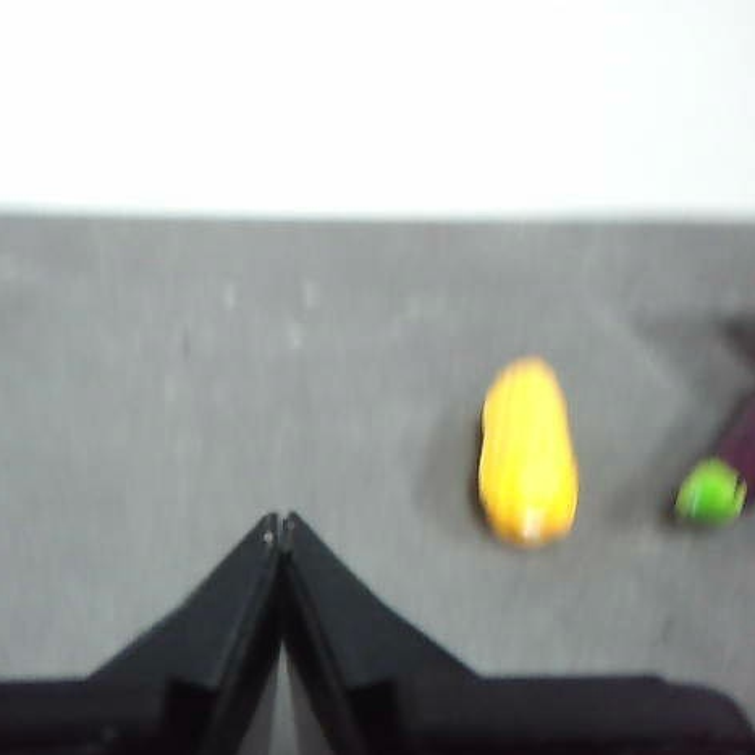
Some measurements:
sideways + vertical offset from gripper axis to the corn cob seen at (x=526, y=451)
11.5 cm right and 7.6 cm down

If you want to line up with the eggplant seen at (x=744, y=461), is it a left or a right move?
right

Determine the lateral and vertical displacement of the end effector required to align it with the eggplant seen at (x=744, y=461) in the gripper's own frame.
21.8 cm right and 8.2 cm down

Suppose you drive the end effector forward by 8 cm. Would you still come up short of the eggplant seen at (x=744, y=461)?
yes

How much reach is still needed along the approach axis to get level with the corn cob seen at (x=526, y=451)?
around 19.6 cm

